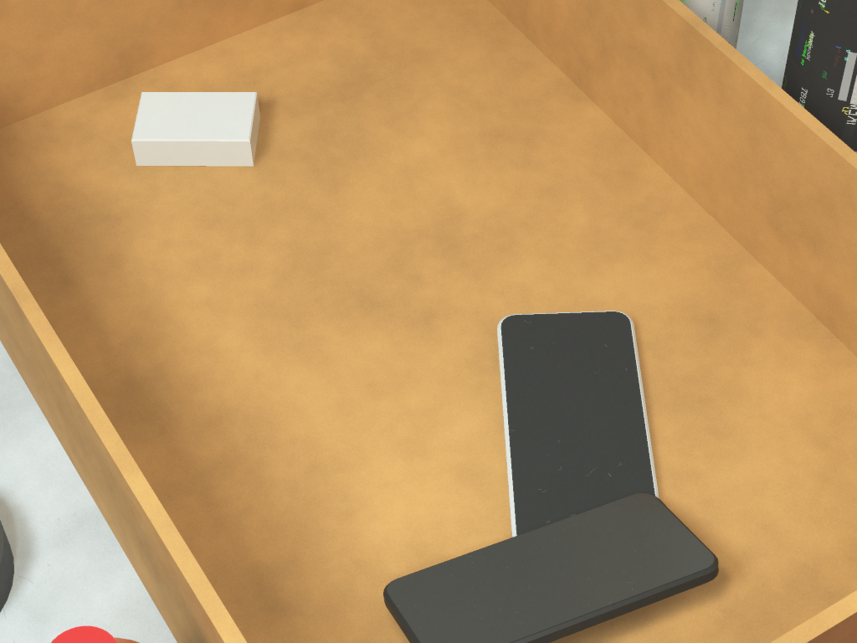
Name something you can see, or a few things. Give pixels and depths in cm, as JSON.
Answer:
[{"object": "box", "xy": [196, 129], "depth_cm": 99.1}]

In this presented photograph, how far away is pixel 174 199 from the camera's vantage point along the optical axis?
0.984 m

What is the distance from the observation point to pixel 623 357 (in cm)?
88.6

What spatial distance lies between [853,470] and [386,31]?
43.6 centimetres

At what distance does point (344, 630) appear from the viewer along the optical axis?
790 mm

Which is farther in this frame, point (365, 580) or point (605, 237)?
point (605, 237)

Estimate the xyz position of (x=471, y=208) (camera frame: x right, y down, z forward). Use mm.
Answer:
(26, -68, 974)

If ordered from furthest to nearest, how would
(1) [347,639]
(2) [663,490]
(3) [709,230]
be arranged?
1. (3) [709,230]
2. (2) [663,490]
3. (1) [347,639]

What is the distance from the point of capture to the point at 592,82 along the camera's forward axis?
1024 millimetres

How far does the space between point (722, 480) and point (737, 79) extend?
0.216 metres

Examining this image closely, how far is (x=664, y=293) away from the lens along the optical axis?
92.7cm

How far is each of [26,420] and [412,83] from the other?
1.103 feet

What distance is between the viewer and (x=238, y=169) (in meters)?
1.000

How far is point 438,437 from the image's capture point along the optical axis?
0.864m

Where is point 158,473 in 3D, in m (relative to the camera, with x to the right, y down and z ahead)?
(-0.141, 0.079, 0.853)

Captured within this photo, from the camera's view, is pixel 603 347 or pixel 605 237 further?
pixel 605 237

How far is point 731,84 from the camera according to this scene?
0.889 m

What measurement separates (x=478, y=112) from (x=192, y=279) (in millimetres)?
217
